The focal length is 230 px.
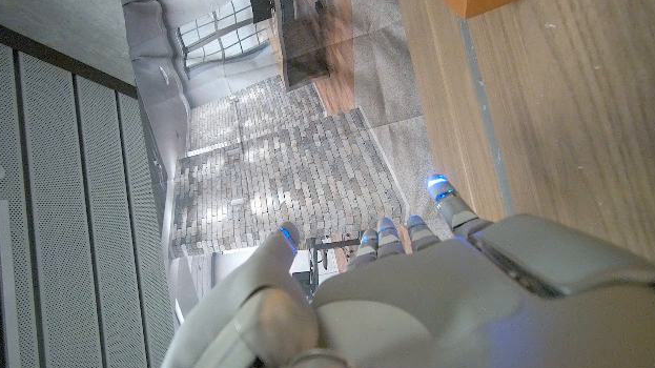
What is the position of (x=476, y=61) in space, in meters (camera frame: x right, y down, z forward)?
(0.153, -0.115, 0.246)

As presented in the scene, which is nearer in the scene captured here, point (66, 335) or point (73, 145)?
point (66, 335)

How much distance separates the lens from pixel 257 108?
0.659 metres

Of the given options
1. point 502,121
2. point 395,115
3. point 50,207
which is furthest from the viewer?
point 50,207

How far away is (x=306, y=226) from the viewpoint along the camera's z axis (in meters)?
0.610

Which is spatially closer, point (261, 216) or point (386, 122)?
point (386, 122)

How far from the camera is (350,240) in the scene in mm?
578

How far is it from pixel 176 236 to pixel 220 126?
1.120 feet

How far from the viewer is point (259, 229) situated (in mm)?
644

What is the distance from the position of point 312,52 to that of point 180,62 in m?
0.424

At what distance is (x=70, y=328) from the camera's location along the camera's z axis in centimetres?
97.6

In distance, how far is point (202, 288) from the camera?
68.5 centimetres

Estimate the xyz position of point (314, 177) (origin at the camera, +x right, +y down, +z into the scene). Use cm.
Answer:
(-3.3, -1.5, 60.8)

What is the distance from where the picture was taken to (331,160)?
1.958 ft

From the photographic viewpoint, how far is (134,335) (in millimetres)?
1173

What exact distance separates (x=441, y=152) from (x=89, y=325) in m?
1.568

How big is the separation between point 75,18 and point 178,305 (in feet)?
4.125

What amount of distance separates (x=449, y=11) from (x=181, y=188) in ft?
2.495

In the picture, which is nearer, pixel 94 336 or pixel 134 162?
pixel 94 336

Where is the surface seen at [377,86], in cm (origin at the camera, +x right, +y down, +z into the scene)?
(12.0, -21.2, 56.9)

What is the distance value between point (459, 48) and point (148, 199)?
1.721 m

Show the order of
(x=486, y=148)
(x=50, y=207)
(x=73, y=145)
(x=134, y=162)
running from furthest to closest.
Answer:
1. (x=134, y=162)
2. (x=73, y=145)
3. (x=50, y=207)
4. (x=486, y=148)

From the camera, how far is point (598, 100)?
12.5cm
